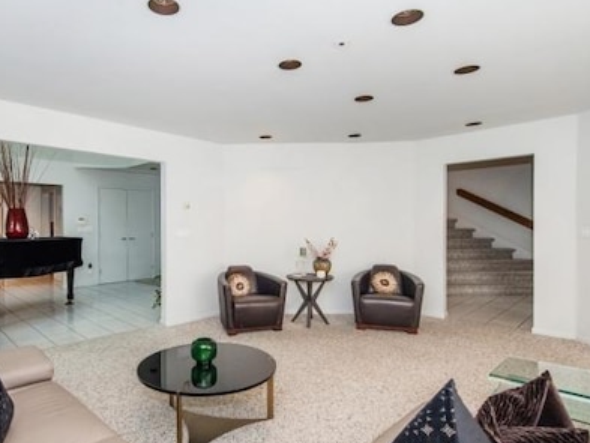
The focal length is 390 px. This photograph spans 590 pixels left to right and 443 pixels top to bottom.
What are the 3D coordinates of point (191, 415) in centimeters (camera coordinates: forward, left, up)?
(238, 68, -125)

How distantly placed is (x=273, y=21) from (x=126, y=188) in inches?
271

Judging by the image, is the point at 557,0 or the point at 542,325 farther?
the point at 542,325

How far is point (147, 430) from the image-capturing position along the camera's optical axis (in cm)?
234

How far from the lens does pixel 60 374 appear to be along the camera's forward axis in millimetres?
3089

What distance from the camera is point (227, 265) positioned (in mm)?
5595

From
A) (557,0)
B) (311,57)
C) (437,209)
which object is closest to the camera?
(557,0)

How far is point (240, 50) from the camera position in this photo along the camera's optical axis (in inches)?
102

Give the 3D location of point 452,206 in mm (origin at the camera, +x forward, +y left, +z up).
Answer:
(8697, -3231, 296)

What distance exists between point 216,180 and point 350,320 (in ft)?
8.77

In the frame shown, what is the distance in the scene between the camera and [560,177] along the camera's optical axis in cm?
481

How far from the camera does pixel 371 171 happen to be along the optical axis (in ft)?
19.2

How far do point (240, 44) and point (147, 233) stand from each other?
22.7 feet

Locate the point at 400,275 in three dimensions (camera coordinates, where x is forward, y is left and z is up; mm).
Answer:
(5202, -1307, -708)

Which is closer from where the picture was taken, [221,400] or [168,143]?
[221,400]

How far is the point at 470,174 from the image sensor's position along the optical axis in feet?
28.2

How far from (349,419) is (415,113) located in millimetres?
3119

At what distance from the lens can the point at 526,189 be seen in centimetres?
821

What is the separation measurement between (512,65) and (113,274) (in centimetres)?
757

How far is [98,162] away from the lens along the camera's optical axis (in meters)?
7.08

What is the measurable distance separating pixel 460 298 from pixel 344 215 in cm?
272

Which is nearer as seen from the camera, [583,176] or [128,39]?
[128,39]

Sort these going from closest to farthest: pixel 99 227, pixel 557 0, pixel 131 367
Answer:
pixel 557 0 < pixel 131 367 < pixel 99 227
